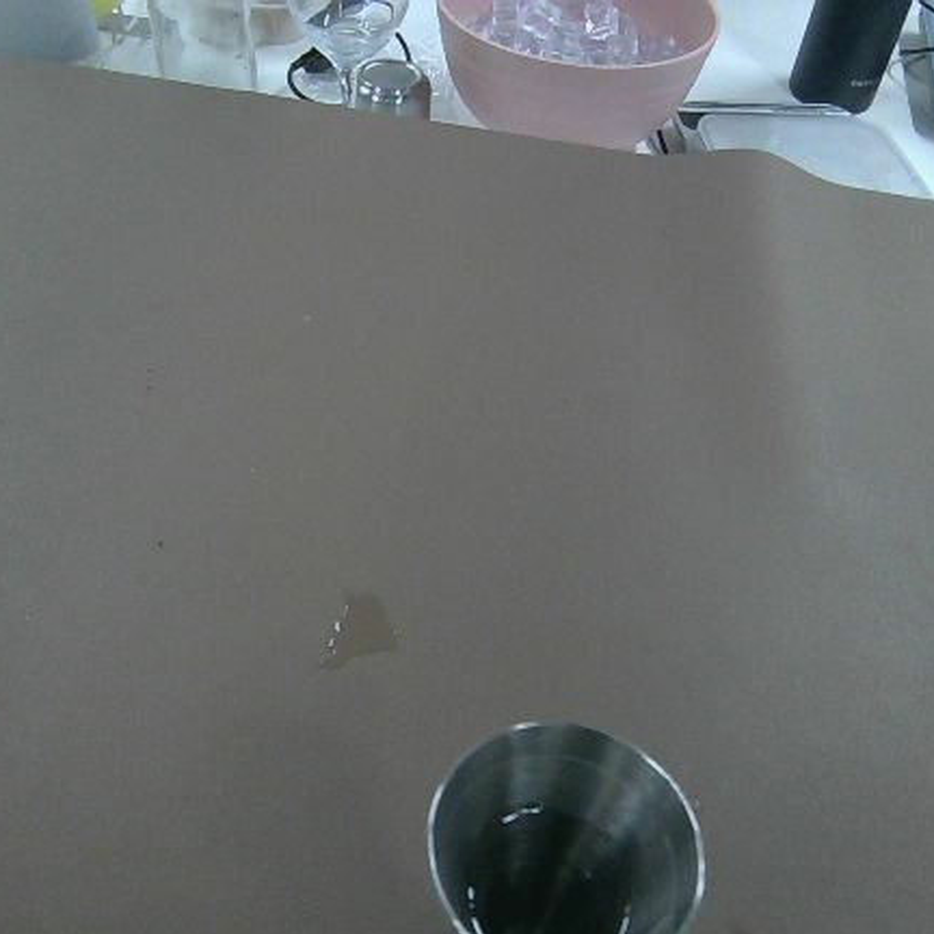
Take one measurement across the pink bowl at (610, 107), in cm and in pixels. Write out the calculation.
Actual size: about 16.2 cm
Edge pixels: (450, 74), (697, 74)
Size in the image = 697 - 450 = 247 px
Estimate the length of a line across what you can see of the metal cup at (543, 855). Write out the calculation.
Actual size: about 4.8 cm
Edge pixels: (431, 855), (703, 855)
Size in the image = 703 - 431 = 272 px
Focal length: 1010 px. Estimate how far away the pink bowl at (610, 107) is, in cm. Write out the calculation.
Distance = focal length * actual size / size in the image = 1010 * 16.2 / 247 = 66.2 cm
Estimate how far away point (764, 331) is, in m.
0.455
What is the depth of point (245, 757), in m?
0.303
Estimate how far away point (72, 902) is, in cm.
27.1
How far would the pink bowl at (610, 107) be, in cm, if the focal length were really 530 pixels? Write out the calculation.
Distance = focal length * actual size / size in the image = 530 * 16.2 / 247 = 34.8 cm
